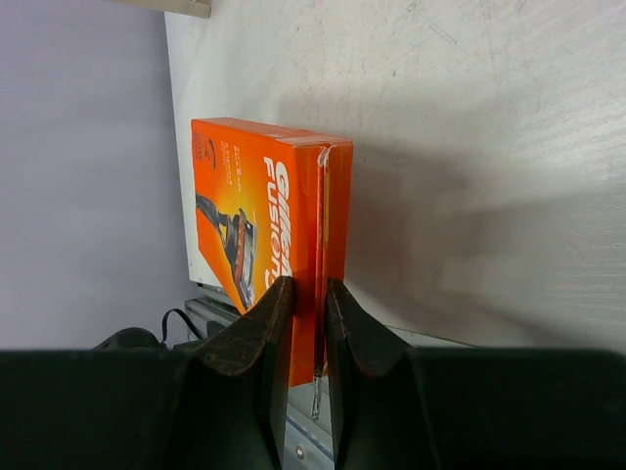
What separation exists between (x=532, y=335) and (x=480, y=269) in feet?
0.094

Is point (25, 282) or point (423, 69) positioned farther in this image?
point (25, 282)

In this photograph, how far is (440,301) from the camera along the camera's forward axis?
166 mm

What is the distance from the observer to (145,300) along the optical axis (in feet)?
2.218

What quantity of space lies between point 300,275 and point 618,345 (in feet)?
0.316

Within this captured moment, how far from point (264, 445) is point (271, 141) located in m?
0.104

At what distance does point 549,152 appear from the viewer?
120 millimetres

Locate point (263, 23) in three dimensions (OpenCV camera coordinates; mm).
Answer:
(-38, -170, 310)

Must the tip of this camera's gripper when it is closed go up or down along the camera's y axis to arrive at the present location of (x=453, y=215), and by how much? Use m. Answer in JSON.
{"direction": "up", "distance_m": 0.026}

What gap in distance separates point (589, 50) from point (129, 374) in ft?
0.446

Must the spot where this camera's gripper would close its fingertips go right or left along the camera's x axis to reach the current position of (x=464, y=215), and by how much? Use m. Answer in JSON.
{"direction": "right", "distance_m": 0.063}

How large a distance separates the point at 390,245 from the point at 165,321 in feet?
1.492

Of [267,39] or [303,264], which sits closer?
[303,264]

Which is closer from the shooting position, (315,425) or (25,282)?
(315,425)

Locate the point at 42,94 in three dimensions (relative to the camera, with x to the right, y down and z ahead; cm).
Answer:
(-44.2, -22.9, 62.7)

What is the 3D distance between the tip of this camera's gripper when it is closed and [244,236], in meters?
0.054

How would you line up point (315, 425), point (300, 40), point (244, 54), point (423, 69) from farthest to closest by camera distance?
point (244, 54) → point (315, 425) → point (300, 40) → point (423, 69)

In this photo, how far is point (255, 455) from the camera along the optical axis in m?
0.069

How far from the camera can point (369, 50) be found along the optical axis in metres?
0.194

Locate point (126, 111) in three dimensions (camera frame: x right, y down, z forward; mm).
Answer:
(-330, -219, 684)

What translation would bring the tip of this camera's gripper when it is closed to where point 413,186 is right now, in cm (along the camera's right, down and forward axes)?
(4.9, -4.0, 2.5)

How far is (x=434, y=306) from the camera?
0.169m

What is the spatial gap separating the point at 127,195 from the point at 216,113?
31.6 centimetres

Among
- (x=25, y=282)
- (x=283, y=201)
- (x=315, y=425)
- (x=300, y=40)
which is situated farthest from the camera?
(x=25, y=282)

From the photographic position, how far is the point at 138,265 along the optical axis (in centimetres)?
67.4

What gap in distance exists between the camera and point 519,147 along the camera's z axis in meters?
0.128

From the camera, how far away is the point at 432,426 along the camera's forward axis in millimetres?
29
